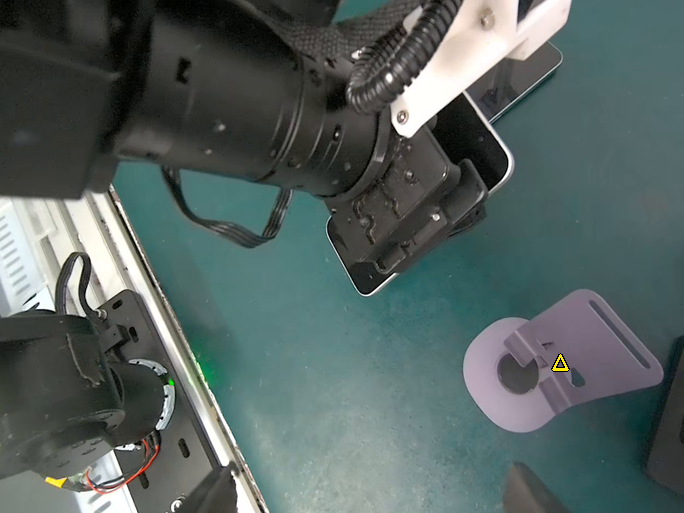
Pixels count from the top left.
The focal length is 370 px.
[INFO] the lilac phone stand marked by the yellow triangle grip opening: 66 millimetres
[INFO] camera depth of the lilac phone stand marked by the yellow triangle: 249 millimetres
